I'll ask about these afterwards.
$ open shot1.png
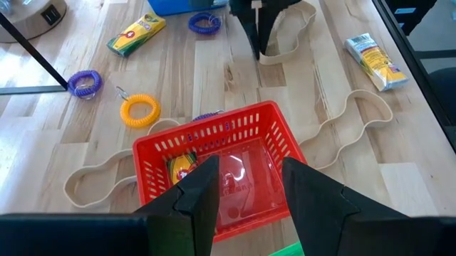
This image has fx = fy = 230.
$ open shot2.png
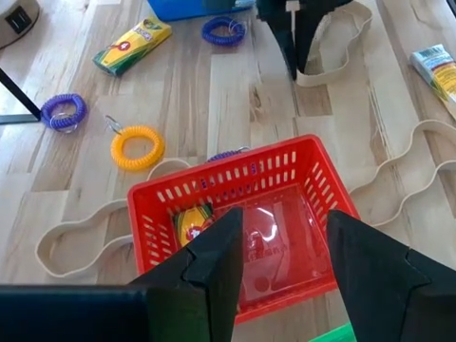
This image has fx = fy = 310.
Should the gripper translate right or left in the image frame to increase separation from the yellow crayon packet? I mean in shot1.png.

Right

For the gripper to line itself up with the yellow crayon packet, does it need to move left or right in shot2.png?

Left

